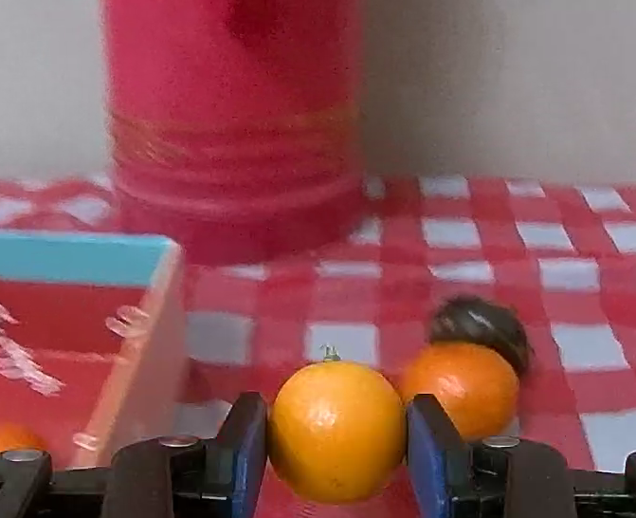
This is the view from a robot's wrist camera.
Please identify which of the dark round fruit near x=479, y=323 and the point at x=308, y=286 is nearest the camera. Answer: the dark round fruit near x=479, y=323
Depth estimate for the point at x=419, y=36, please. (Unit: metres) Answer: 0.462 metres
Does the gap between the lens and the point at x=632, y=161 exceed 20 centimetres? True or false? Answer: true
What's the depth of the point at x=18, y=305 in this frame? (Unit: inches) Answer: 11.3 inches
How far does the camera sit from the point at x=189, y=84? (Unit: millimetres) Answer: 327 millimetres
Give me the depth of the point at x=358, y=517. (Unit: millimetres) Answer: 223 millimetres
